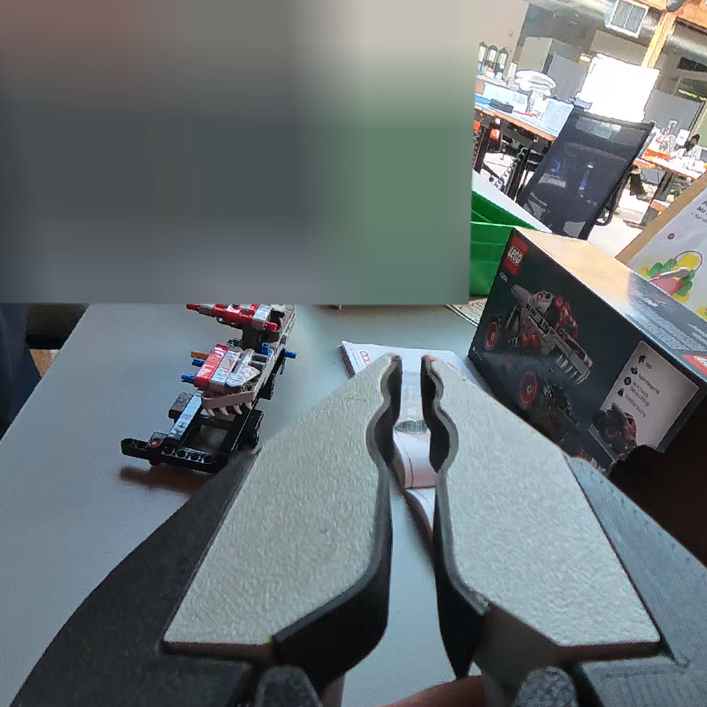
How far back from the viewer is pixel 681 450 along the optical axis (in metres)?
0.32

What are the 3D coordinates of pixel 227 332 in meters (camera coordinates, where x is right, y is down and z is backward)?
(-0.112, -0.016, -0.489)

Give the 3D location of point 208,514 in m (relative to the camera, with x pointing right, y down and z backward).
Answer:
(-0.023, 0.027, -0.084)

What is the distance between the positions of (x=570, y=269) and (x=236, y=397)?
0.28 meters

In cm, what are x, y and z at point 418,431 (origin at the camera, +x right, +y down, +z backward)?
(5.2, 6.2, -39.0)

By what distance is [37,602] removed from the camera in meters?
0.24

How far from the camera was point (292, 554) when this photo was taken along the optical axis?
2.93 inches

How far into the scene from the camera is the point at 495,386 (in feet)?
1.59

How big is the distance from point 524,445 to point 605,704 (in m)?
0.05

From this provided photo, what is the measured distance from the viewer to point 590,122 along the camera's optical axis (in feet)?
5.92

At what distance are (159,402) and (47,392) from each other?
70mm

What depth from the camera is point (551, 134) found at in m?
3.66

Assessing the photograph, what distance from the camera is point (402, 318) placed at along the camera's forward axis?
595 mm

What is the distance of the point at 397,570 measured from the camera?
0.29 m

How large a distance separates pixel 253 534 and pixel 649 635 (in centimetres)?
5.7

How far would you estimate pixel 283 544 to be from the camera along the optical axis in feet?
0.25

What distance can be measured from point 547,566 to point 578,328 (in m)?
0.34
